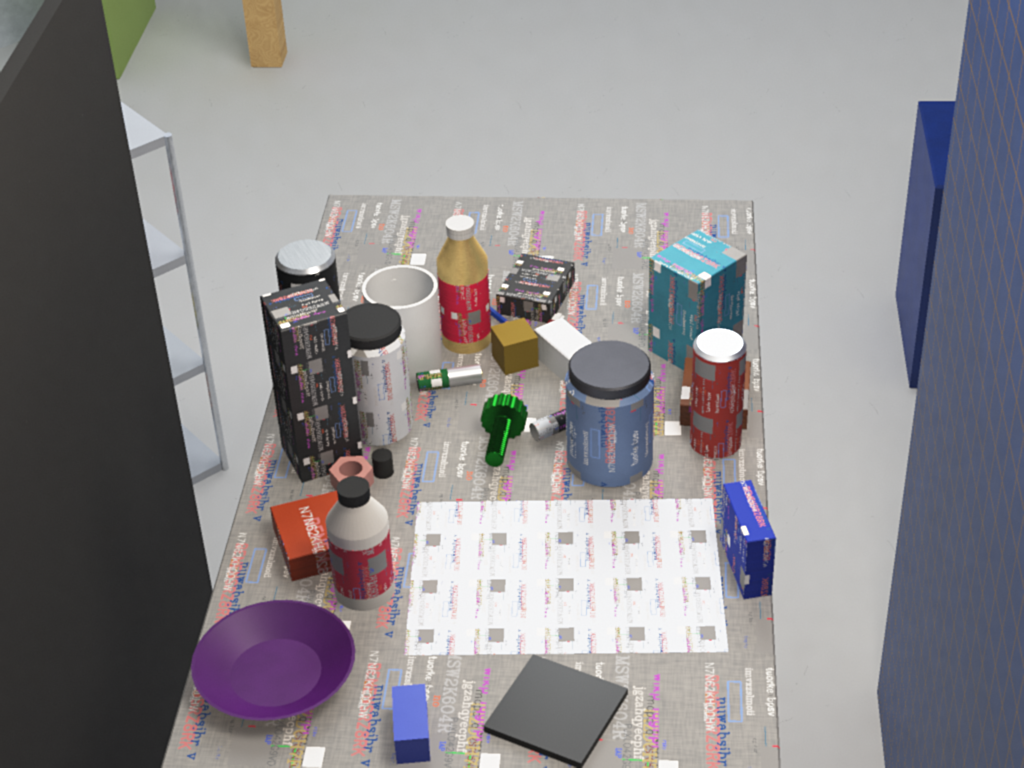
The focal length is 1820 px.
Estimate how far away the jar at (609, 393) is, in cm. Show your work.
Real span ~ 14.9 cm
Opposite edges: (609, 340), (609, 487)
Apparent span = 487 - 340 = 147 px
Depth = focal length * real span / apparent span = 1820 * 14.9 / 147 = 184.5 cm
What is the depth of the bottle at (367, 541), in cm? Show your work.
Real span ~ 5.5 cm
Opposite edges: (329, 546), (389, 539)
Apparent span = sqrt((389 - 329)**2 + (546 - 539)**2) = 60 px
Depth = focal length * real span / apparent span = 1820 * 5.5 / 60 = 166.8 cm
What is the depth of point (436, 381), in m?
1.970
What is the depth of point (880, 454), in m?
3.247
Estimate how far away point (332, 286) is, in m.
1.988
